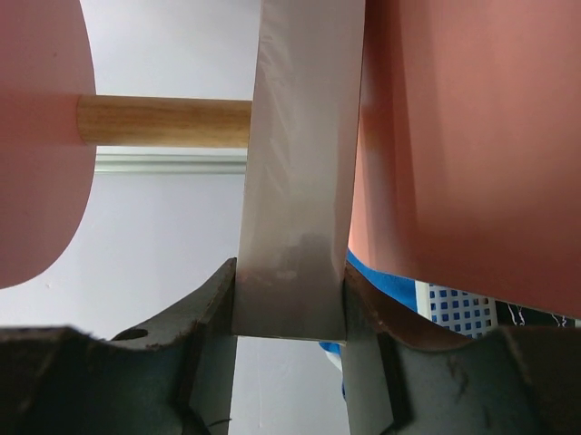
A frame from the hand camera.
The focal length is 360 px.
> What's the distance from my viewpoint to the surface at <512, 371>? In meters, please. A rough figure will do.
0.03 m
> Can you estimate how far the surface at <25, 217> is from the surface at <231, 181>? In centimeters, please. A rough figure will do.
55 cm
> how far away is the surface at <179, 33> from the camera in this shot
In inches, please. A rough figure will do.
12 in
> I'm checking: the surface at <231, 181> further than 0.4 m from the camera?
yes
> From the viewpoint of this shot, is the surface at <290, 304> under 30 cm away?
yes
